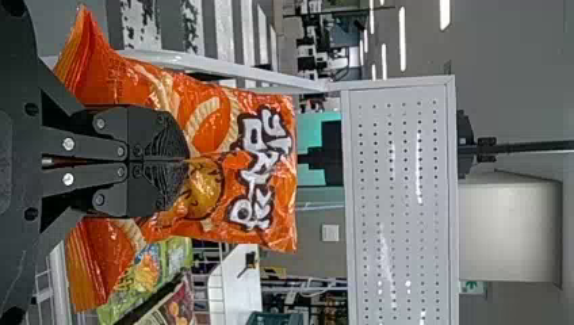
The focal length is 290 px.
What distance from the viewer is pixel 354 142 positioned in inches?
20.61

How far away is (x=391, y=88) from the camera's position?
503 millimetres

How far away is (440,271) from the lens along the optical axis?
518 millimetres
